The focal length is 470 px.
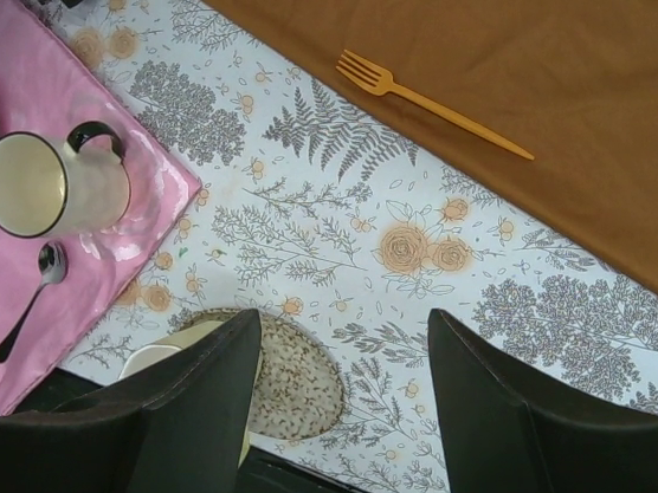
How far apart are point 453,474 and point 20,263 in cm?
53.7

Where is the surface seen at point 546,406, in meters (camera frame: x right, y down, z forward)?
(0.035, 0.025, 0.072)

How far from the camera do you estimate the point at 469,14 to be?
1.232ft

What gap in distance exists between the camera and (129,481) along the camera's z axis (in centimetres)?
6.2

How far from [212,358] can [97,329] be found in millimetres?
457

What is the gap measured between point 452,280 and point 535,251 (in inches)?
2.85

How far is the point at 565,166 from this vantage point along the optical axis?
1.199ft

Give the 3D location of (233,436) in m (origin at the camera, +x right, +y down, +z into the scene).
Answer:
(-0.024, 0.047, 0.114)

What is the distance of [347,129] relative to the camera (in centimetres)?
41.1

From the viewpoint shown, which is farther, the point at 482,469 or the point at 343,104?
the point at 343,104

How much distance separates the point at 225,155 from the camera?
0.44m

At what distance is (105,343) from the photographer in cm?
49.6

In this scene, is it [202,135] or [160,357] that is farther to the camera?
[202,135]

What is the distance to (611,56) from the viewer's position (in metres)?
0.35

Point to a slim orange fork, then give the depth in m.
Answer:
(430, 104), 0.385 m

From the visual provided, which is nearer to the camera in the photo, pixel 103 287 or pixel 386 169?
pixel 386 169

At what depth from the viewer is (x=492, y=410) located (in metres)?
0.08

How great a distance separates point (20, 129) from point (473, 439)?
0.55 meters
